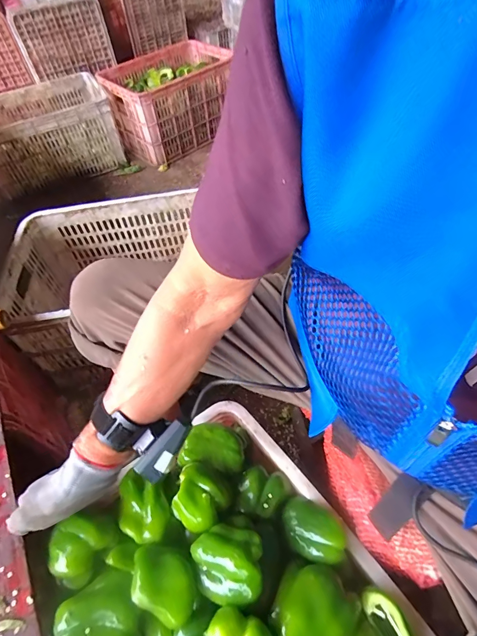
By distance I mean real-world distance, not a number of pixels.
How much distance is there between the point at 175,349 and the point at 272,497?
0.795ft

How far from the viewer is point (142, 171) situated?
4.759ft

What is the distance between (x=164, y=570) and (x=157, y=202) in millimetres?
752

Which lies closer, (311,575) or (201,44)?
(311,575)

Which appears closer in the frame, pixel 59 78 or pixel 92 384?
pixel 92 384

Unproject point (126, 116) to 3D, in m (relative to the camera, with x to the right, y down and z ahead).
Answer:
(-0.428, -0.772, 1.387)

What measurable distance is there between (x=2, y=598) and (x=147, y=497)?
0.161m

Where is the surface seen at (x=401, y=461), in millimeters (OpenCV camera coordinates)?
(116, 102, 257)

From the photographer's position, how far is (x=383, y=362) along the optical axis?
0.241 m

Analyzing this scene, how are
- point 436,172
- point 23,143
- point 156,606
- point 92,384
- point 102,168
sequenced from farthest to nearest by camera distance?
point 102,168 → point 23,143 → point 92,384 → point 156,606 → point 436,172

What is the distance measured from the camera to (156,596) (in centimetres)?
36.4

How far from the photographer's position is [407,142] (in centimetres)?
16.4

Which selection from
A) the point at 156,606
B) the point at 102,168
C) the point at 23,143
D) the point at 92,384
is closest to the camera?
the point at 156,606

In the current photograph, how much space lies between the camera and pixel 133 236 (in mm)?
949

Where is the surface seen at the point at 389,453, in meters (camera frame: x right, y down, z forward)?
(0.110, 0.098, 0.264)

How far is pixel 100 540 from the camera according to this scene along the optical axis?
40.7 centimetres

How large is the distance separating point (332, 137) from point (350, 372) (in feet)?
0.550

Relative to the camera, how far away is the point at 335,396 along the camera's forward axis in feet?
0.974

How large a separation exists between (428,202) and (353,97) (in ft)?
0.198

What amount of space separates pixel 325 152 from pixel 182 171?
1399 millimetres

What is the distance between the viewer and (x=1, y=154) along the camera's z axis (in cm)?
128.3

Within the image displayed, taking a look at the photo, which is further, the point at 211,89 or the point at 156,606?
the point at 211,89

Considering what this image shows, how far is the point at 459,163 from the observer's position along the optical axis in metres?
0.153
